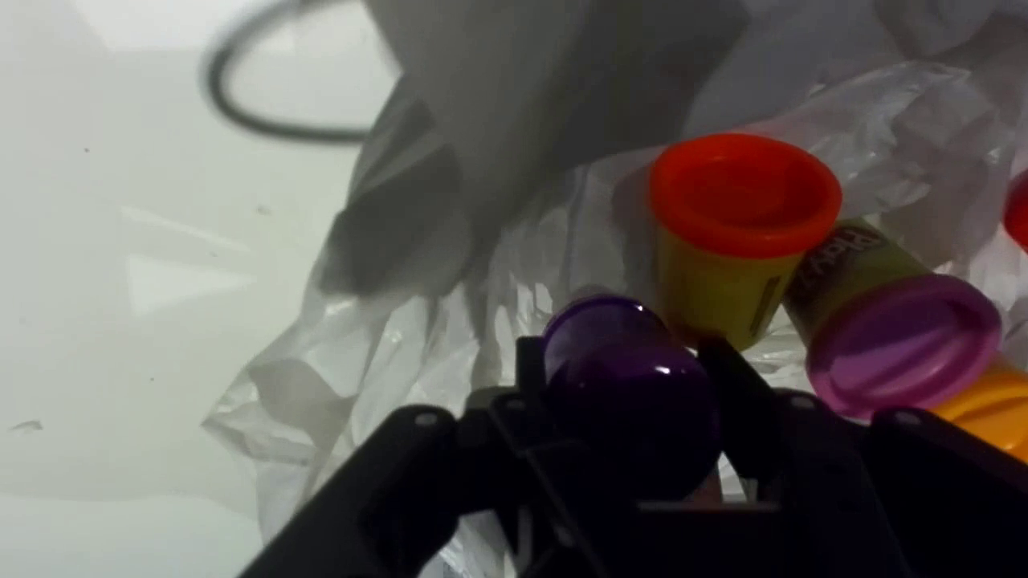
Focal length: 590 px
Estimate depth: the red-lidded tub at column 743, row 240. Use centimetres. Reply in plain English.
The distance from the camera to the red-lidded tub at column 743, row 240 is 14.5 centimetres.
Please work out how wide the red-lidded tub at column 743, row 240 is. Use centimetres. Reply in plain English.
The physical width of the red-lidded tub at column 743, row 240 comes out to 4.1 centimetres.
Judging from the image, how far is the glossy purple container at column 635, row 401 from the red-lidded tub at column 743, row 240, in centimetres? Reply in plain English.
The Euclidean distance from the glossy purple container at column 635, row 401 to the red-lidded tub at column 743, row 240 measures 4.8 centimetres.
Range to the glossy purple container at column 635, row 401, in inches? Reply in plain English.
Relative to the camera, the glossy purple container at column 635, row 401 sits at a depth of 5.5 inches.
